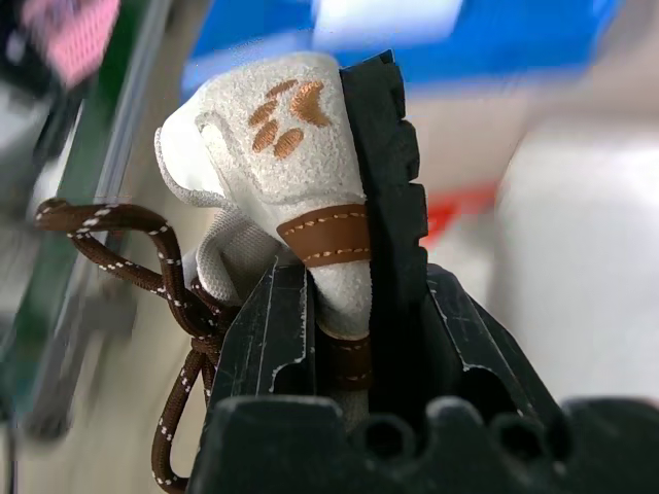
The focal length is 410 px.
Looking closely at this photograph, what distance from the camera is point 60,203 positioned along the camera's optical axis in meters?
0.08

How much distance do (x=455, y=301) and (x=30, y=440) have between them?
1.258ft

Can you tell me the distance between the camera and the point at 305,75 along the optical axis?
7.6 centimetres

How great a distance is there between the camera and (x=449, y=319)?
0.07 m

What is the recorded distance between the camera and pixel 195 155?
81 mm

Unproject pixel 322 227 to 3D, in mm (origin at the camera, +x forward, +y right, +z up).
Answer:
(70, -1, 3)

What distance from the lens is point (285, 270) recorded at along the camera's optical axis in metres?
0.08

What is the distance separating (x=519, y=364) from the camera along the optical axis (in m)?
0.07

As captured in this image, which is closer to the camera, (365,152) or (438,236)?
(365,152)

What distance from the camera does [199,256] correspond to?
0.301 ft

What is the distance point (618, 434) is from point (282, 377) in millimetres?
48

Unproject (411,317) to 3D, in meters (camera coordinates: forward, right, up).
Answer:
(0.075, 0.016, -0.014)

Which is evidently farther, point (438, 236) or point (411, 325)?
point (438, 236)

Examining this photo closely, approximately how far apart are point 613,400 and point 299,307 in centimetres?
5.1

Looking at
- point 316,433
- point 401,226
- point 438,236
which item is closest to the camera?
point 316,433

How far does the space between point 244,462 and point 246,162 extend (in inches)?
1.89

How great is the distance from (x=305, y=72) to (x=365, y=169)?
0.072 feet

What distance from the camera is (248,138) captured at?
2.88 inches

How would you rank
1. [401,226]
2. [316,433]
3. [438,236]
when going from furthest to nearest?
1. [438,236]
2. [401,226]
3. [316,433]

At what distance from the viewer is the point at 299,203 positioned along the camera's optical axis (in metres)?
0.07

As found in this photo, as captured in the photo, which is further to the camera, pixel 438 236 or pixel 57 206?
pixel 438 236

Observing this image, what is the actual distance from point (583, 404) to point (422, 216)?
0.131 ft

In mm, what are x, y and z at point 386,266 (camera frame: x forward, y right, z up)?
(74, 11, -4)
